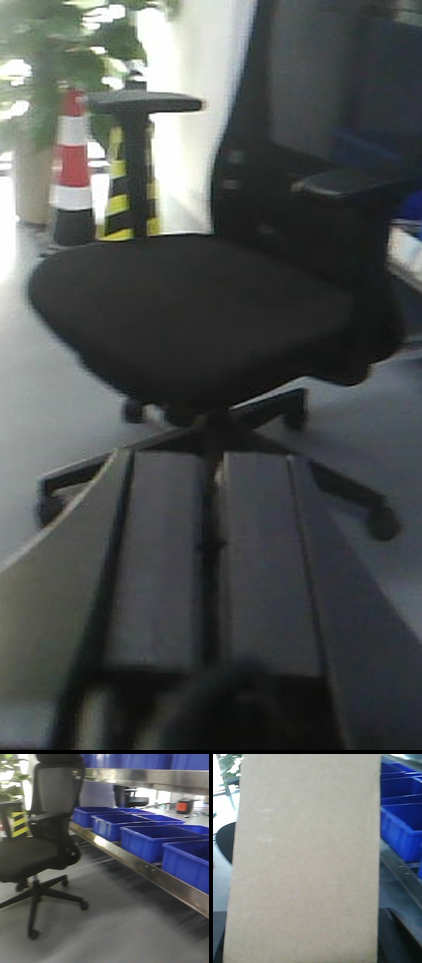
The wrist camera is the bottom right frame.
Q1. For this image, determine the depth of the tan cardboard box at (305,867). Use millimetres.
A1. ~82 mm

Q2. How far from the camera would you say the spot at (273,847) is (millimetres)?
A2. ~82 mm

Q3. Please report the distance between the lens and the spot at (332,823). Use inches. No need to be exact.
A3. ~3 in

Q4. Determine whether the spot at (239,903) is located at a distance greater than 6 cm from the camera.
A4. yes

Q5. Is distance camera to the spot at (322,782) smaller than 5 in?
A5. yes

